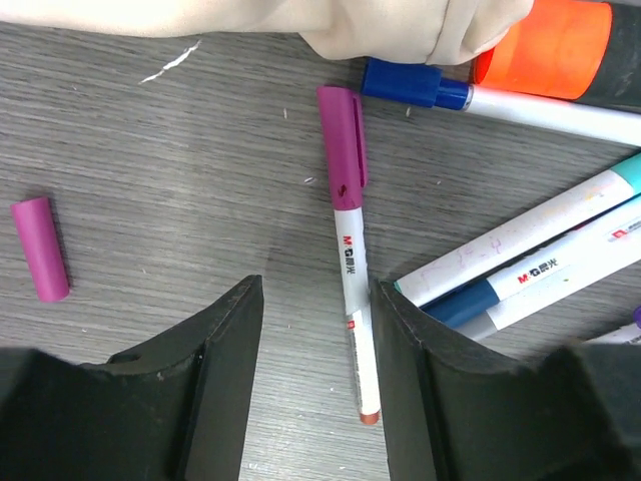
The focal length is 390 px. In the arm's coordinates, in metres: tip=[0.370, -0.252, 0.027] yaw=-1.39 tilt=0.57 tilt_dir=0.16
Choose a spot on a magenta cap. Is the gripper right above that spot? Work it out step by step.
Magenta cap: at (32, 214)
Where the gripper would land: (314, 276)
Gap right in the picture: about -0.104 m
Gap up in the picture: about 0.027 m
Picture right, in the arm's axes = (cos(yaw), sin(yaw)) = (cos(-1.39), sin(-1.39)) = (0.180, -0.984)
Picture up, in the arm's axes = (-sin(yaw), cos(yaw)) = (0.984, 0.180)
Move = gap right * picture right + gap up * picture up = -0.104 * (0.180, -0.984) + 0.027 * (0.984, 0.180) = (0.008, 0.107) m
Target = tip + move = (0.370, -0.252) + (0.008, 0.107) = (0.378, -0.145) m
Distance to move = sqrt(0.008^2 + 0.107^2) = 0.107 m
Lined up (within 0.02 m)? 0.107 >= 0.02, so no
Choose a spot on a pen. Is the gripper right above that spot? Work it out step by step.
Pen: at (339, 104)
Where the gripper would land: (314, 276)
Gap right in the picture: about 0.007 m
Gap up in the picture: about 0.066 m
Picture right, in the arm's axes = (cos(yaw), sin(yaw)) = (cos(-1.39), sin(-1.39)) = (0.180, -0.984)
Picture up, in the arm's axes = (-sin(yaw), cos(yaw)) = (0.984, 0.180)
Move = gap right * picture right + gap up * picture up = 0.007 * (0.180, -0.984) + 0.066 * (0.984, 0.180) = (0.066, 0.005) m
Target = tip + move = (0.370, -0.252) + (0.066, 0.005) = (0.436, -0.247) m
Distance to move = sqrt(0.066^2 + 0.005^2) = 0.066 m
Lined up (within 0.02 m)? 0.066 >= 0.02, so no
